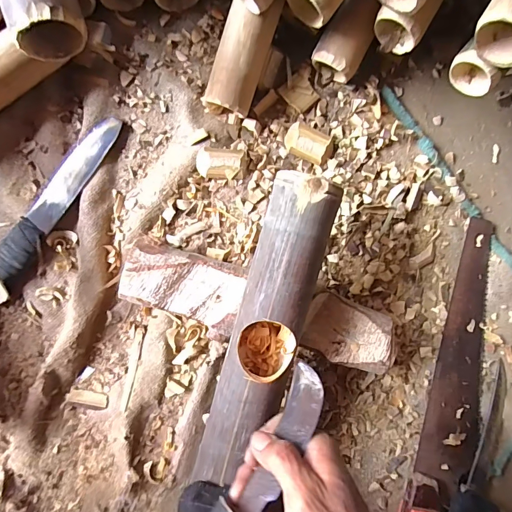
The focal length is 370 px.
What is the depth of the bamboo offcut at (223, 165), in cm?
45.9
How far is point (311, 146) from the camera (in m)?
0.471
